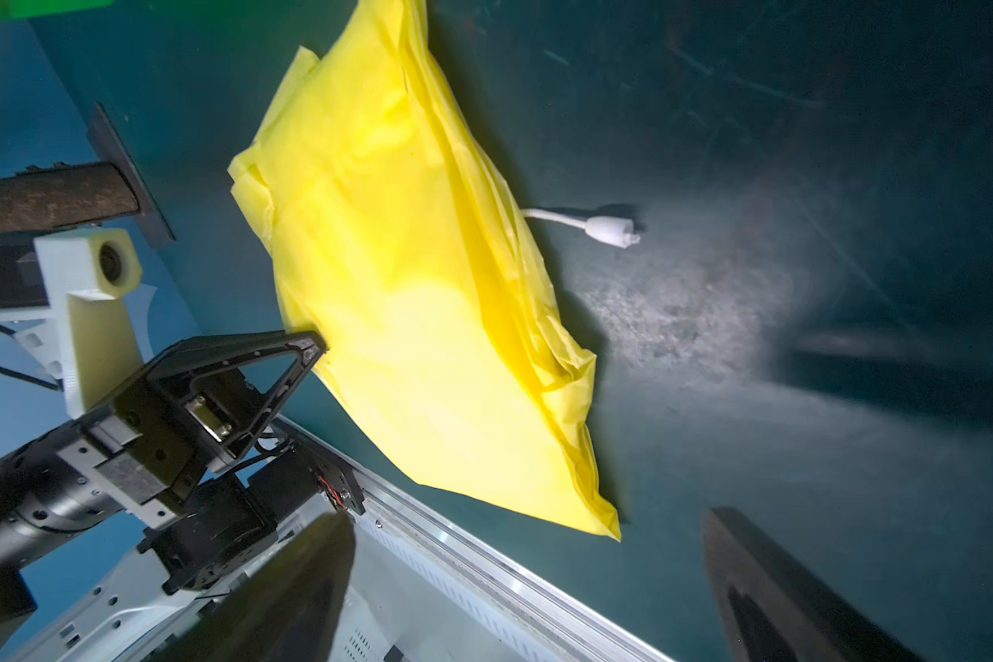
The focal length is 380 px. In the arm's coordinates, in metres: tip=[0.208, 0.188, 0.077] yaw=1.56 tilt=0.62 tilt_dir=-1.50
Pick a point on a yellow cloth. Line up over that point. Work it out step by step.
Yellow cloth: at (377, 201)
Going straight down, the gripper lands at: (630, 385)
Gap right in the picture ≈ -0.110 m
Gap up in the picture ≈ 0.056 m
Picture right, in the arm's axes = (cos(yaw), sin(yaw)) = (cos(1.56), sin(1.56)) = (0.011, 1.000)
Picture up, in the arm's axes = (-sin(yaw), cos(yaw)) = (-1.000, 0.011)
Move = gap right * picture right + gap up * picture up = -0.110 * (0.011, 1.000) + 0.056 * (-1.000, 0.011) = (-0.057, -0.109) m
New position = tip + move = (0.208, 0.188) + (-0.057, -0.109) = (0.151, 0.079) m
Distance to move = sqrt((-0.057)^2 + (-0.109)^2) = 0.123 m
Lined up before moving (within 0.02 m)? 0.123 >= 0.02, so no
